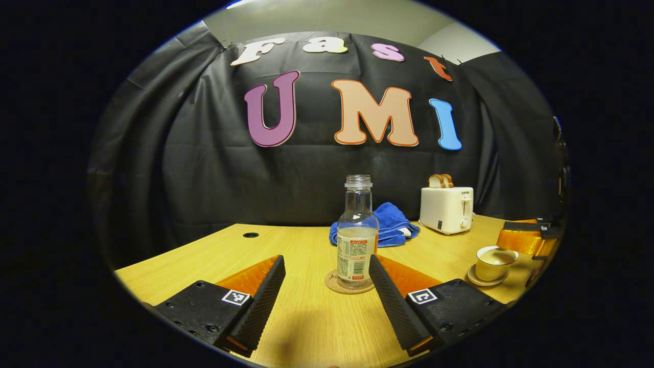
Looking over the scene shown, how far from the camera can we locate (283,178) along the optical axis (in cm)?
58.2

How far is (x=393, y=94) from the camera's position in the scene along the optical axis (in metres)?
0.529

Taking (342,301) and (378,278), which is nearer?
(378,278)

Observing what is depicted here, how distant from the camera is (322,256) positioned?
1.145 ft

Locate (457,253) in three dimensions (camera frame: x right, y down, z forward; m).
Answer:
(0.304, 0.177, 0.259)

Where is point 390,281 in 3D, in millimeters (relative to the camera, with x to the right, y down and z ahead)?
(45, 77, 92)

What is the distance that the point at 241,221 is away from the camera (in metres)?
0.608

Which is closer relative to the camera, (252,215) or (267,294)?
(267,294)

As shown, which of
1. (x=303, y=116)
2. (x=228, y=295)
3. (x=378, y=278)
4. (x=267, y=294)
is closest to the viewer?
(x=228, y=295)

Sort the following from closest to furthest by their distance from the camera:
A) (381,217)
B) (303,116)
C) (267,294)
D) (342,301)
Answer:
(267,294) → (342,301) → (381,217) → (303,116)

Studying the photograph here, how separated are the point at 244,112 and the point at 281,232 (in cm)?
56.4

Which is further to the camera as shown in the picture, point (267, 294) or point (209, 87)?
point (209, 87)

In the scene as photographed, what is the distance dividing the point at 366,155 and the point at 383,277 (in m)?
0.513

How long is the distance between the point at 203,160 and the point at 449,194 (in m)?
0.921

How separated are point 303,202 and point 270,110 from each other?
417 millimetres

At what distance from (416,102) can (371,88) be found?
20.9 cm

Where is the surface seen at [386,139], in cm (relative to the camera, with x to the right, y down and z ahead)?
(21.6, -19.4, 55.2)

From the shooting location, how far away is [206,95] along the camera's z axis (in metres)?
0.507

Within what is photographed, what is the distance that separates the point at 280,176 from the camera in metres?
0.581

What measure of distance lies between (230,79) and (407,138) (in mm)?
866

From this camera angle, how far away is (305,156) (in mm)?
567

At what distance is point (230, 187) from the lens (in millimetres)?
585

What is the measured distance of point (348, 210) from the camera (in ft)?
0.714
